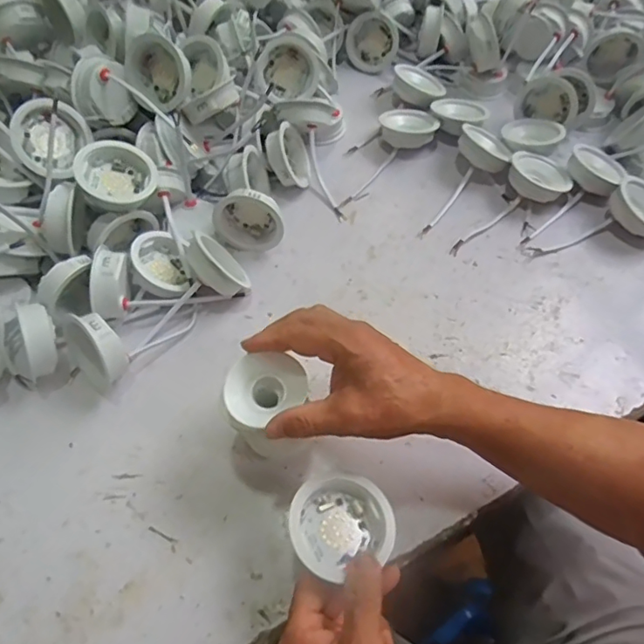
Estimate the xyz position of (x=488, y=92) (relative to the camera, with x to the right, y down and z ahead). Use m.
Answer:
(0.218, -0.301, 0.690)

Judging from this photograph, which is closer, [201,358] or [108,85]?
[201,358]

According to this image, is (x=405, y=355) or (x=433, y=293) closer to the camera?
(x=405, y=355)

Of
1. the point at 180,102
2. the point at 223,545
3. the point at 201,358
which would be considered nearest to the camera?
the point at 223,545

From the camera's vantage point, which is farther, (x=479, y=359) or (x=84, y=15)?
(x=84, y=15)

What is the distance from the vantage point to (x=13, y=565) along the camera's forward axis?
40.4cm

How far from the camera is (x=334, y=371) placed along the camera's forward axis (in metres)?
0.351

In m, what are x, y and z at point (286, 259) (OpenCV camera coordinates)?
(-0.037, -0.065, 0.553)

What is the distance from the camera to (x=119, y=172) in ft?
1.684

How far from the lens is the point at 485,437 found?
0.348 m

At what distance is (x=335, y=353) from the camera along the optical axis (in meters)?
0.344

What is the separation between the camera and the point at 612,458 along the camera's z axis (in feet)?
1.074

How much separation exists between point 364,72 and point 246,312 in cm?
41.7

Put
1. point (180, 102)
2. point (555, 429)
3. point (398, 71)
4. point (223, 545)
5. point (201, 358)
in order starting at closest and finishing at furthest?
point (555, 429) < point (223, 545) < point (201, 358) < point (180, 102) < point (398, 71)

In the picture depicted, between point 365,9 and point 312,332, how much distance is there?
0.541 m

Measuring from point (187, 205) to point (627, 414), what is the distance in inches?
18.58

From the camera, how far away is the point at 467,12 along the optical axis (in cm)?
69.6

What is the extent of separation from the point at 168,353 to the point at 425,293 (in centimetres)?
25.6

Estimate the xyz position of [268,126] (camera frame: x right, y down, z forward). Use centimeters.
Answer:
(-6.2, -22.6, 60.9)

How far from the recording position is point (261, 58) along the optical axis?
0.598 m

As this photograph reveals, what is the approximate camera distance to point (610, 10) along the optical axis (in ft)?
2.269

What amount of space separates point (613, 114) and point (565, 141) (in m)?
0.090

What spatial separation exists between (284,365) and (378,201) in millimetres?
290
